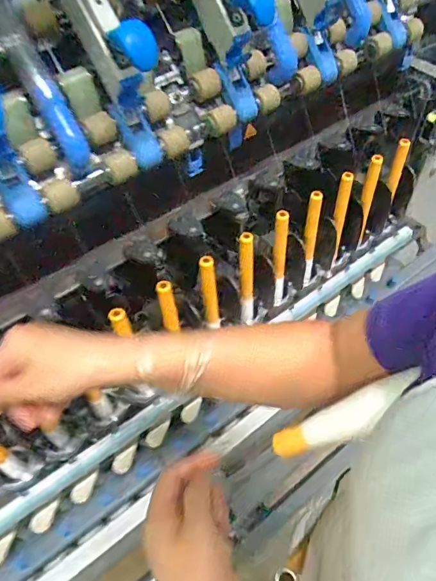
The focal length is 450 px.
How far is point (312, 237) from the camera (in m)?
0.746
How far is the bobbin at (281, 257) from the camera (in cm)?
72.5
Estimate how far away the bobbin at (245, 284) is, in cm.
70.0
